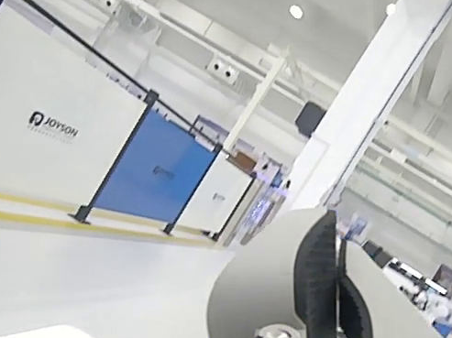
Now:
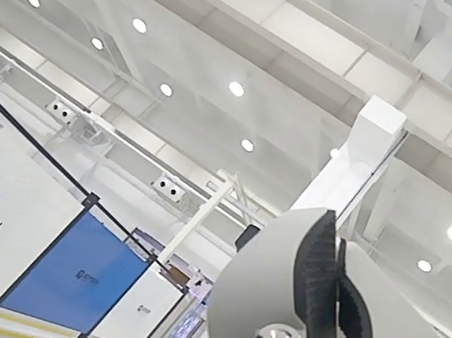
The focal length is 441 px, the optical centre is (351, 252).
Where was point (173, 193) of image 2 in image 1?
[228, 75]
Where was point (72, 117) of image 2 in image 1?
[117, 6]
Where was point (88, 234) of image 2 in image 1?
[155, 130]
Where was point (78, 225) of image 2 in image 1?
[145, 123]
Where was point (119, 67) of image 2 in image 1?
out of view
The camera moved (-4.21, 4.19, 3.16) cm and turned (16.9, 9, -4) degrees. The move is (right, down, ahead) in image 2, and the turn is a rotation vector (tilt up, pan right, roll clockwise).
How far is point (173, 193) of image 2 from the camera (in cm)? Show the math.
In image 1: (228, 75)
Lens distortion: small
Corrected for the turn = (228, 75) rotated by (-16.9, -9, 4) degrees = (170, 198)
Parallax in y = 198 - 193 = 5 px, too small to triangulate
Depth ≈ 675.0 cm
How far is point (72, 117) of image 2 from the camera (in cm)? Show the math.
In image 1: (117, 6)
Lens distortion: too large to triangulate
Depth ≈ 651.1 cm
